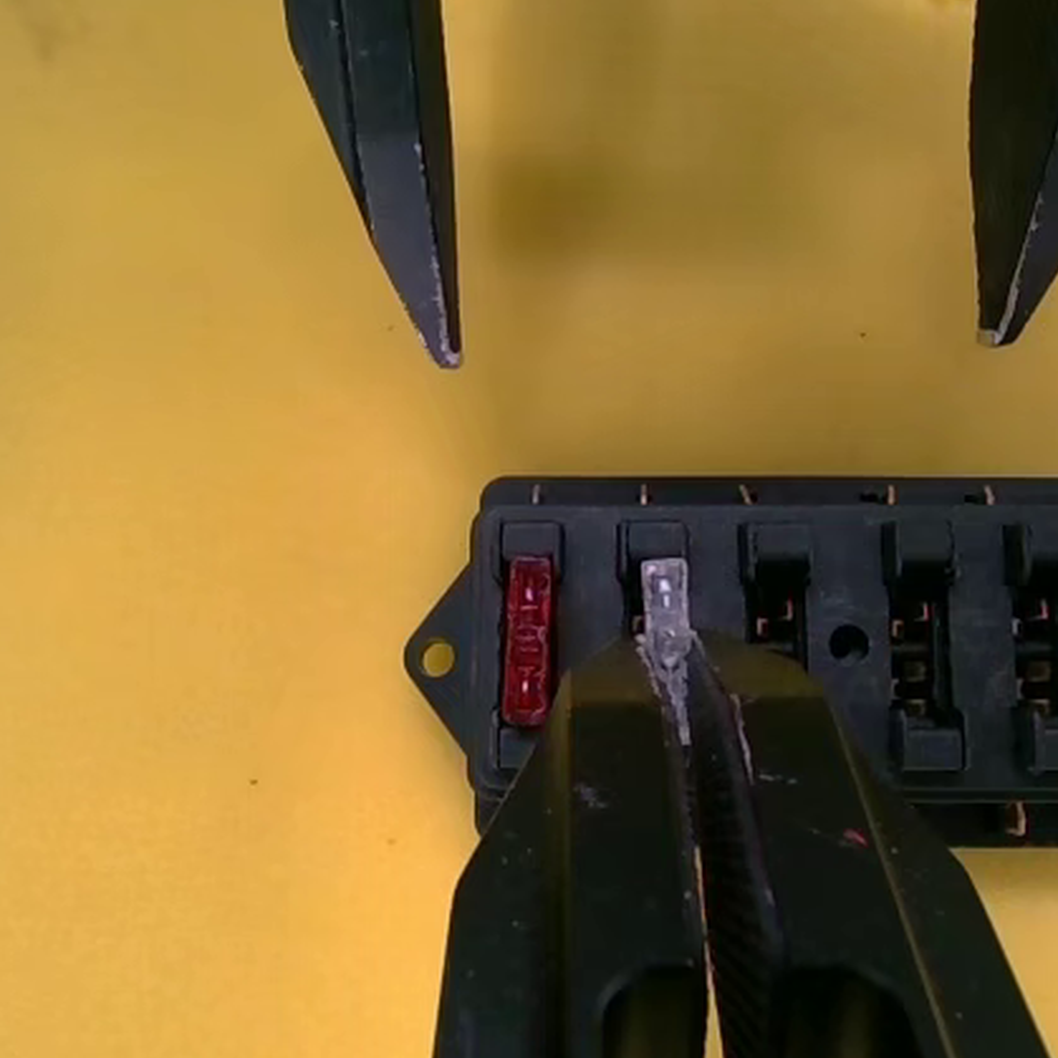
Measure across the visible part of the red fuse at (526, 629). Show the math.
Physical size: about 2.2 cm
Edges: (526, 556), (526, 728)
Apparent size = 728 - 556 = 172 px
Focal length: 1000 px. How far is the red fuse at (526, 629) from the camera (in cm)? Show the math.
Distance = focal length * physical size / apparent size = 1000 * 2.2 / 172 = 12.8 cm
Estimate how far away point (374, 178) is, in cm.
12.3
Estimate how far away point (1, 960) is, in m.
0.145
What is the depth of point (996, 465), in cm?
15.5
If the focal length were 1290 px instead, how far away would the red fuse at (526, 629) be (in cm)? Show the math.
Distance = focal length * physical size / apparent size = 1290 * 2.2 / 172 = 16.5 cm
